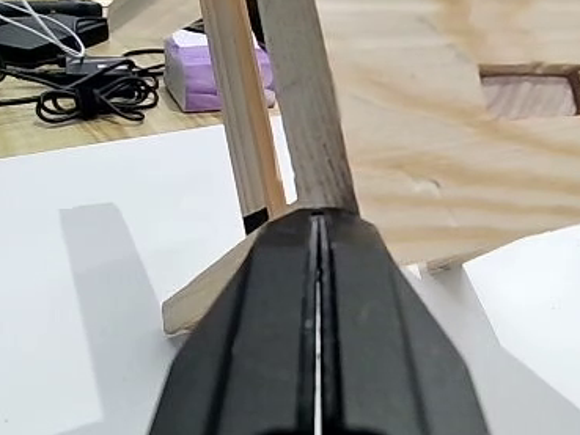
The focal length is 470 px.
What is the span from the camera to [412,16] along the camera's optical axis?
4.31 inches

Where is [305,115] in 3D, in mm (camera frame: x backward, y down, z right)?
(-110, -24, 4)

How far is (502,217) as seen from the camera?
0.114 m

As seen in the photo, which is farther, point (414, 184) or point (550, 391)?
point (550, 391)

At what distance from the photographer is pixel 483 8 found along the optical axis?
117 mm

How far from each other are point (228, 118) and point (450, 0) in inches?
4.27

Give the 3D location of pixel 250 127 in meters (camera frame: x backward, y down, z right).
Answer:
(-0.193, -0.036, -0.016)

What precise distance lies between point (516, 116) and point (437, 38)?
0.029 metres

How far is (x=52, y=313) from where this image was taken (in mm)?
304

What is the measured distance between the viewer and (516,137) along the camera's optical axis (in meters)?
0.117

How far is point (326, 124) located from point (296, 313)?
51 mm

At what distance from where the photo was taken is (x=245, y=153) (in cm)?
19.6

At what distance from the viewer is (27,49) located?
648 mm

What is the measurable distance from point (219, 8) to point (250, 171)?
0.067 metres

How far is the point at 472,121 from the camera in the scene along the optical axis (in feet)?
0.368

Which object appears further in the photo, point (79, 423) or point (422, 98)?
point (79, 423)

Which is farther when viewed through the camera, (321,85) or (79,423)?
(79,423)

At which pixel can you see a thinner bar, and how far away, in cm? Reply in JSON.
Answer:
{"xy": [233, 87], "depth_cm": 19.5}
